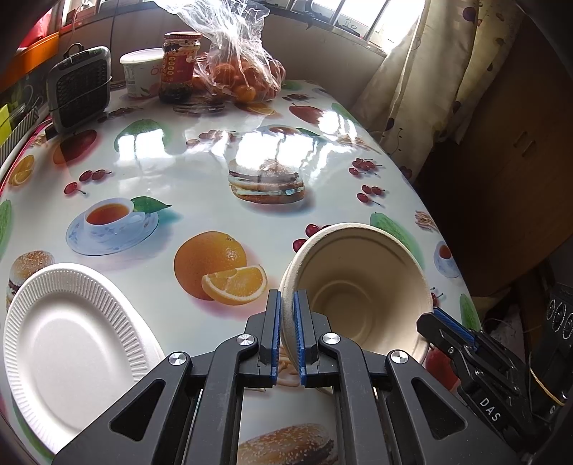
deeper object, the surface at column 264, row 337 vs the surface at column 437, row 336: the surface at column 437, row 336
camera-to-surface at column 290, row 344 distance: 112 mm
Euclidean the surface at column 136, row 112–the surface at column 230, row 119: 169 mm
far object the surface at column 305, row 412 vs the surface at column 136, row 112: the surface at column 136, row 112
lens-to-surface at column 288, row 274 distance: 129 mm
